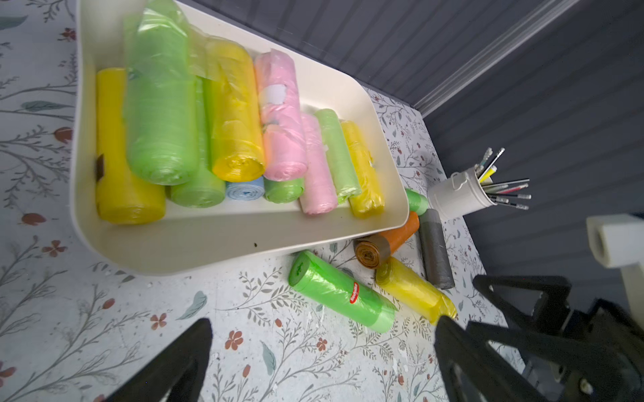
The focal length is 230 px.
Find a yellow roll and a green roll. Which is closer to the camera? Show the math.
Yellow roll: at (396, 278), depth ≈ 33.1 cm
Green roll: at (316, 279), depth ≈ 25.1 cm
Comparison: 25.1 < 33.1
Closer to the camera: green roll
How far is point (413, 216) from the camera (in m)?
0.40
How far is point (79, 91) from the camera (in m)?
0.15
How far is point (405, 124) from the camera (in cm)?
63.8
